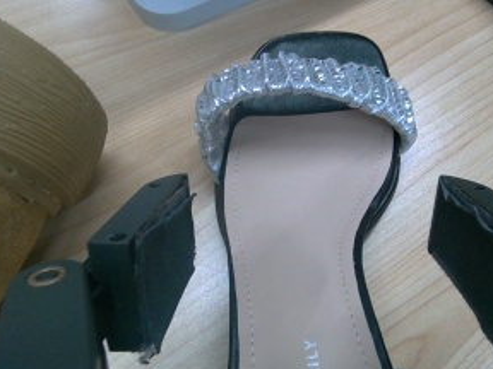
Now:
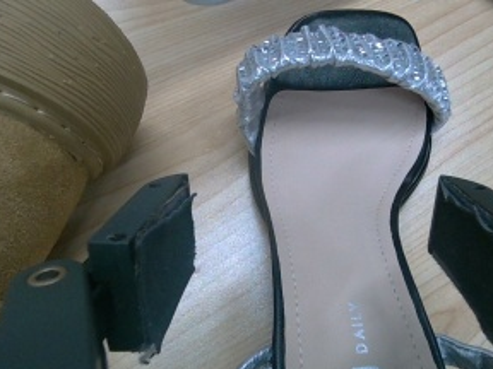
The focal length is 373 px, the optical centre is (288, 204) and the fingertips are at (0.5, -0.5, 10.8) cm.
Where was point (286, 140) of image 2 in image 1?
[251, 168]
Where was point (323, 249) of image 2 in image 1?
[282, 283]
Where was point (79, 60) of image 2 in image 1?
[23, 104]
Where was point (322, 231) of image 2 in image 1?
[283, 263]
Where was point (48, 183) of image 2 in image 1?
out of view
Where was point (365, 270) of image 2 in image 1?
[324, 304]
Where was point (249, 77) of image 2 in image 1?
[207, 108]
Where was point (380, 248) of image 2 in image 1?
[342, 279]
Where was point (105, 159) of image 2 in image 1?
[61, 197]
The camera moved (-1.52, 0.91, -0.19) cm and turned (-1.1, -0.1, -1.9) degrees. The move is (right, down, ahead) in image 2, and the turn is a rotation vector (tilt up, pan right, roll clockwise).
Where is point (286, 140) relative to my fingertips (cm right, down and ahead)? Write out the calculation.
Same point in image 1: (251, 168)
Lens distortion: small
Corrected for the turn = (251, 168) rotated by (1.1, 0.1, 1.9) degrees = (253, 160)
Parallax in x = 253 - 286 = -33 px
Pixels from centre = 253 - 288 = -35 px
Depth = (focal length * move right - pixels from centre * move ahead) / parallax = (373 * (-1.52) - (-35) * (-0.19)) / (-33) = (-566.96 - 6.65) / (-33) = -573.61 / (-33) = 17.4 cm
Right of the camera = (x - centre x) * depth / focal length = (286 - 288) * 17.4 / 373 = -0.1 cm
Down from the camera = (y - centre y) * depth / focal length = (140 - 204) * 17.4 / 373 = -3.0 cm
From the fingertips = (right, down, depth) - fingertips = (-0.1, -3.0, 17.4) - (0.5, -0.5, 10.8) = (-0.6, -2.5, 6.6) cm
Between the fingers? no
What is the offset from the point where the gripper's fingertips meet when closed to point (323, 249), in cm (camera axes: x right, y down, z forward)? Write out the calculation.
Same point in image 1: (282, 283)
Lens distortion: small
Corrected for the turn = (282, 283) rotated by (1.1, 0.1, 1.9) degrees = (280, 275)
Parallax in x = 280 - 323 = -43 px
Pixels from centre = 280 - 288 = -8 px
Depth = (focal length * move right - pixels from centre * move ahead) / parallax = (373 * (-1.52) - (-8) * (-0.19)) / (-43) = (-566.96 - 1.52) / (-43) = -568.48 / (-43) = 13.2 cm
Right of the camera = (x - centre x) * depth / focal length = (323 - 288) * 13.2 / 373 = 1.2 cm
Down from the camera = (y - centre y) * depth / focal length = (249 - 204) * 13.2 / 373 = 1.6 cm
From the fingertips = (right, down, depth) - fingertips = (1.2, 1.6, 13.2) - (0.5, -0.5, 10.8) = (0.7, 2.1, 2.4) cm
Between the fingers? no
